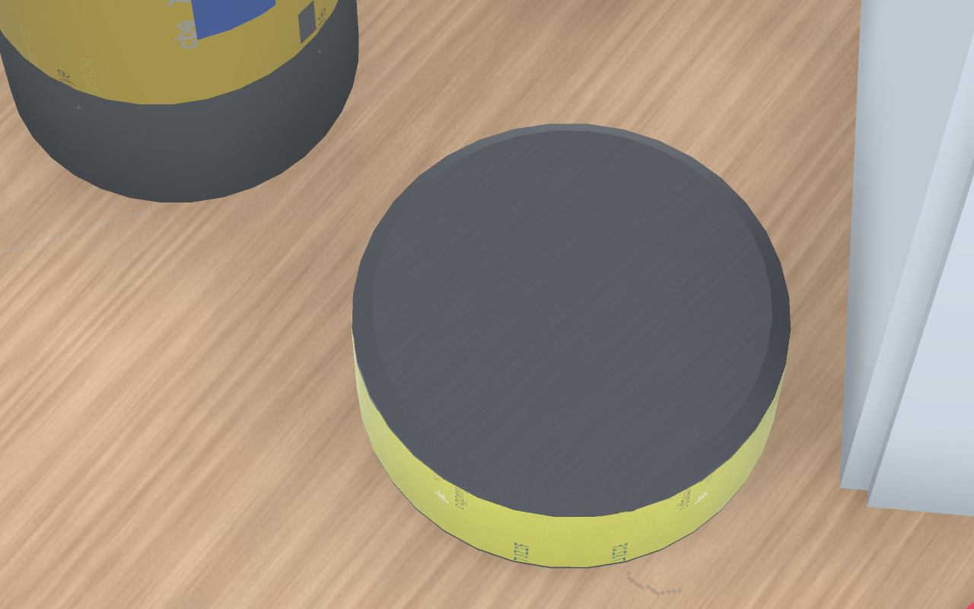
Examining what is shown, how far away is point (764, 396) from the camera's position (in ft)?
1.746

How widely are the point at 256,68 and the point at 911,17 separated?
132 mm

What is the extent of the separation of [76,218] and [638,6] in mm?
130

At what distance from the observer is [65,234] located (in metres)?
0.584

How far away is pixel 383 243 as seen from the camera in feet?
1.785

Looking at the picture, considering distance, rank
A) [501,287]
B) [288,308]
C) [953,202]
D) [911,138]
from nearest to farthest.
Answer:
1. [953,202]
2. [911,138]
3. [501,287]
4. [288,308]

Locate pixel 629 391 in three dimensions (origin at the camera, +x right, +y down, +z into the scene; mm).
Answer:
(27, 16, 530)

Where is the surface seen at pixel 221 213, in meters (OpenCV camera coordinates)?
(-0.056, -0.019, 0.587)

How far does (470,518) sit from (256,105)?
0.314 ft

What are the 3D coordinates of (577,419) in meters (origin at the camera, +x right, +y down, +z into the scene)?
(0.017, 0.022, 0.527)

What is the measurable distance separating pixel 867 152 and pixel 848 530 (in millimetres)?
76

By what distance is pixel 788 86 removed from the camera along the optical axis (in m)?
0.601

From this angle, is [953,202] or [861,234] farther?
[861,234]

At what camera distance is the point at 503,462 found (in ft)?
1.716

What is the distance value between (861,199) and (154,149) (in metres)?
0.144

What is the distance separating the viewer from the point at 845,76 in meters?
0.603

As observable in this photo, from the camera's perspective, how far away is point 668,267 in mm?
542

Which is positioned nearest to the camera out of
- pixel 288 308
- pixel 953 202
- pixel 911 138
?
pixel 953 202

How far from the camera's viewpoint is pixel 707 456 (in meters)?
0.526

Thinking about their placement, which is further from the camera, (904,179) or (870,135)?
(870,135)

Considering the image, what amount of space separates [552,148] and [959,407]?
0.321 feet

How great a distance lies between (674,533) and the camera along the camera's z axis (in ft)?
1.784

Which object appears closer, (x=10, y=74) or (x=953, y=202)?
(x=953, y=202)
